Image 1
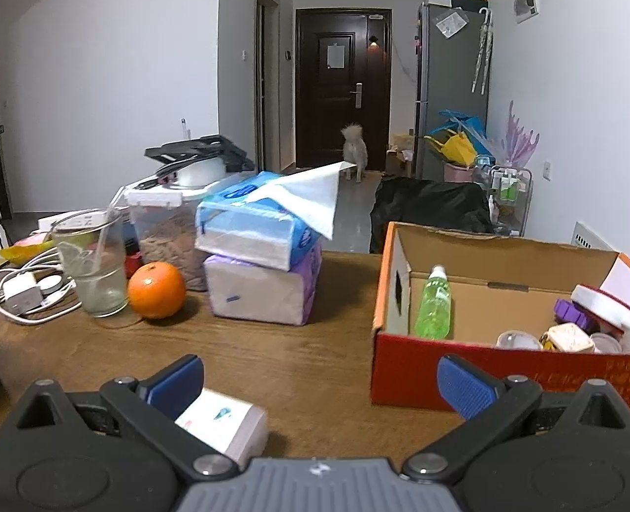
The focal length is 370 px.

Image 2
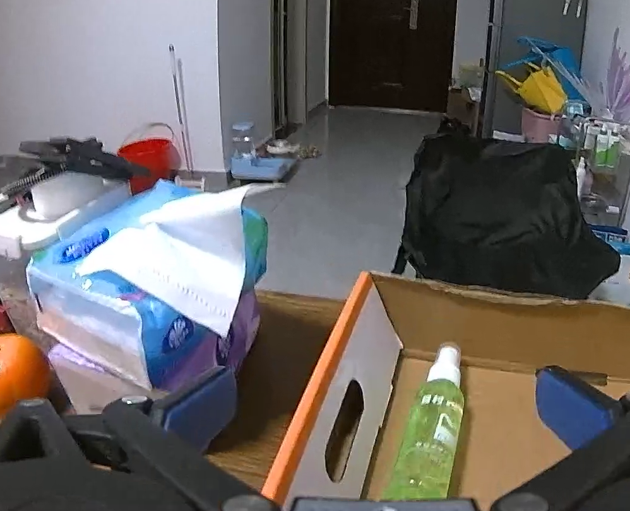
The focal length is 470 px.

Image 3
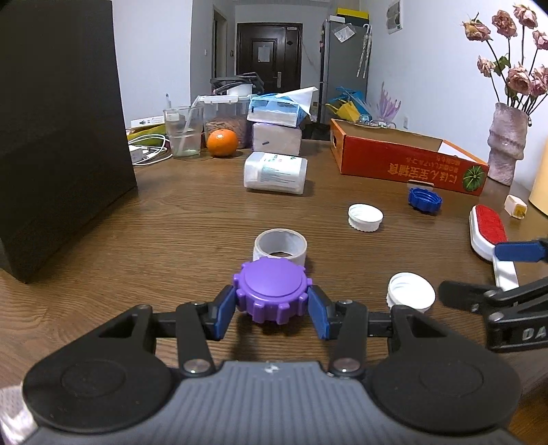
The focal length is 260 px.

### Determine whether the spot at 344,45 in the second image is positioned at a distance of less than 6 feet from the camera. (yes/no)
No

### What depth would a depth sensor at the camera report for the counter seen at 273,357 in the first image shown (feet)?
1.0 feet

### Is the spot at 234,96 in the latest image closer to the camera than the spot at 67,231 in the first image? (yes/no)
No

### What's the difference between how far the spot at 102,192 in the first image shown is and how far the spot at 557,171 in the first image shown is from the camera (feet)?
4.5 feet

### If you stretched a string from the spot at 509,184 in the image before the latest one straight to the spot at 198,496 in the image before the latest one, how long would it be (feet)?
4.4 feet

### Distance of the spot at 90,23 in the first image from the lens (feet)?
7.2 feet

